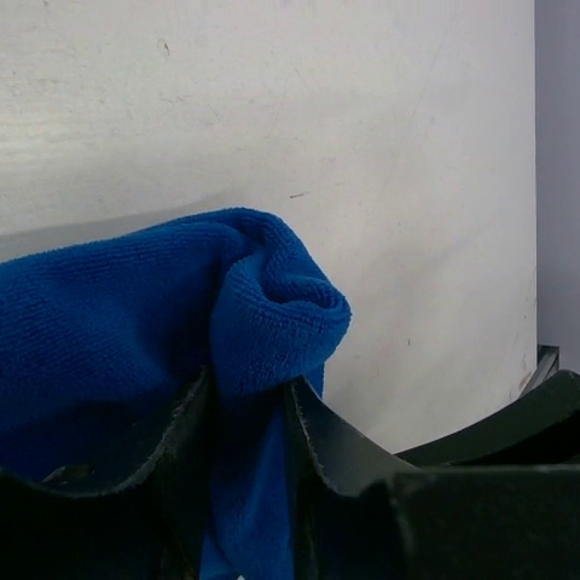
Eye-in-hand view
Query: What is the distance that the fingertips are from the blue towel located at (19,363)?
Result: 7 cm
